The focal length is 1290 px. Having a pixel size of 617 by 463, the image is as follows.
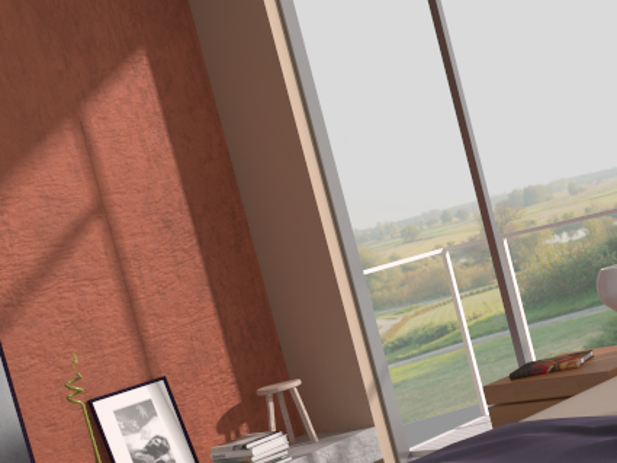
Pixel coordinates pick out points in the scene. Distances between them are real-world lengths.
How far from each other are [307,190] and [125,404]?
1442 mm

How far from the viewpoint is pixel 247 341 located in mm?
7065

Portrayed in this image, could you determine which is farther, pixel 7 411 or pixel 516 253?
pixel 516 253

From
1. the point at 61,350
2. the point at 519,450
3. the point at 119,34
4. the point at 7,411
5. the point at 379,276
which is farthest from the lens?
the point at 379,276

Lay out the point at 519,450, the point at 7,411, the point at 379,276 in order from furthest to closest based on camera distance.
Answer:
1. the point at 379,276
2. the point at 7,411
3. the point at 519,450

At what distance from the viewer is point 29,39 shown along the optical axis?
6.55 meters

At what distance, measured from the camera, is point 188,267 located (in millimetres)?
6903

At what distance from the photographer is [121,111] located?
6.81m

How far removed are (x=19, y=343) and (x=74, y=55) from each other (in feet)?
4.91

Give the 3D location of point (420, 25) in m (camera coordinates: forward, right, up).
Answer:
(23.92, 2.06, 3.76)

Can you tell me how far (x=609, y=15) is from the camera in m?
24.1

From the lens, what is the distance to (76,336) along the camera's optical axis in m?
6.39

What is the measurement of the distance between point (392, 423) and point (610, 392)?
2.80 meters

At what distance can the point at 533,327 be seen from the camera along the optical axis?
2388cm

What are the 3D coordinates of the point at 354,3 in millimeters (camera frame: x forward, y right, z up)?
(23883, 871, 4114)

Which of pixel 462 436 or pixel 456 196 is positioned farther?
pixel 456 196

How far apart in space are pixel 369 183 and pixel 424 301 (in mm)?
2389

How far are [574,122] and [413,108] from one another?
3.05 meters

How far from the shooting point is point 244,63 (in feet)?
23.0

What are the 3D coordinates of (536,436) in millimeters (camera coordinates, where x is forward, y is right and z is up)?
(3521, 634, -569)

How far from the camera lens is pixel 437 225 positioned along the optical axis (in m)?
23.8

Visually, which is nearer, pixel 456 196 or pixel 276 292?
pixel 276 292

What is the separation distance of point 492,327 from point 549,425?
67.0 ft
